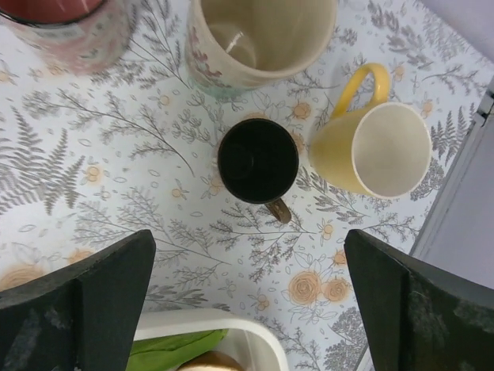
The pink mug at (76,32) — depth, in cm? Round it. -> 21 centimetres
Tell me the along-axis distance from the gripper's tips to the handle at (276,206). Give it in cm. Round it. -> 10 centimetres
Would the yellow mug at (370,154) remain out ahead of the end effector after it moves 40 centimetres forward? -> Nope
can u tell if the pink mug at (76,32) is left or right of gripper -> Left
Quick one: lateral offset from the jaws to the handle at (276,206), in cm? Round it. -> Right by 2 centimetres
